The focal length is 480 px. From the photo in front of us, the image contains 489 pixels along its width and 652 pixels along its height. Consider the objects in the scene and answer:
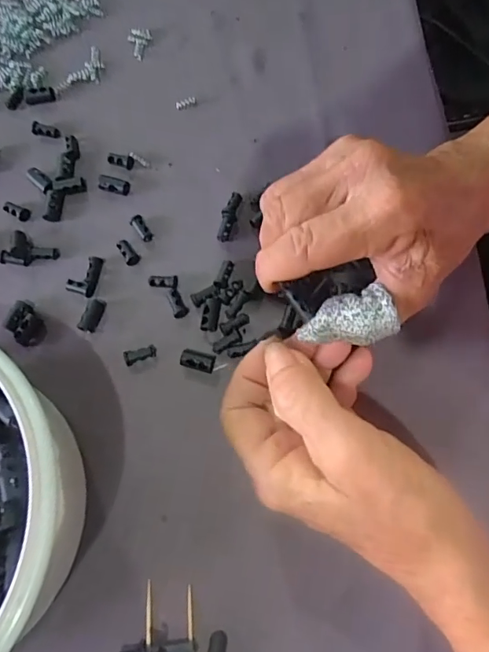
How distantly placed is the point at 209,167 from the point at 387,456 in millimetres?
215

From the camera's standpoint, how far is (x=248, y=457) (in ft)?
0.670

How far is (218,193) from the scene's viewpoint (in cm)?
30.1

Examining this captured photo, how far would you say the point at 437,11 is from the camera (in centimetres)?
50.0

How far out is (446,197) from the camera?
20.5 centimetres

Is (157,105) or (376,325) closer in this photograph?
(376,325)

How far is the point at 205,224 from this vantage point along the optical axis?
0.294 metres

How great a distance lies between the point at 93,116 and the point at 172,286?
139 mm

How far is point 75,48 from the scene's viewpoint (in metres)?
0.339

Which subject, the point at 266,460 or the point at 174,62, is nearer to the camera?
the point at 266,460

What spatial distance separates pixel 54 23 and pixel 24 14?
2.2cm

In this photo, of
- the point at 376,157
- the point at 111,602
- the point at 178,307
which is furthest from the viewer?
the point at 178,307

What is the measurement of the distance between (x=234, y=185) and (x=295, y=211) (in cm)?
10.6

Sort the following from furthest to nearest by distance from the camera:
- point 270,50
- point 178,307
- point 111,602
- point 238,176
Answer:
point 270,50, point 238,176, point 178,307, point 111,602

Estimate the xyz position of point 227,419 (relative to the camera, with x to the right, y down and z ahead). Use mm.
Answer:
(-8, 43, 218)

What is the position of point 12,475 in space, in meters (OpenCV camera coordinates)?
(-0.099, 0.064, 0.205)

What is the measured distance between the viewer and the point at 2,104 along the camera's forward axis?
0.326 meters

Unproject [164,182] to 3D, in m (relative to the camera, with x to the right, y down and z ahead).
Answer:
(-0.051, -0.092, 0.306)

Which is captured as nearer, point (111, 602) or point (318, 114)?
point (111, 602)

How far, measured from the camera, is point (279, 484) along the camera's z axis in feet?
0.632

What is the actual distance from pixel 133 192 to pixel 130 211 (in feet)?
0.047

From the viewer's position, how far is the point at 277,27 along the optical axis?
1.125 feet

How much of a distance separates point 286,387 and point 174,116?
22.5 cm
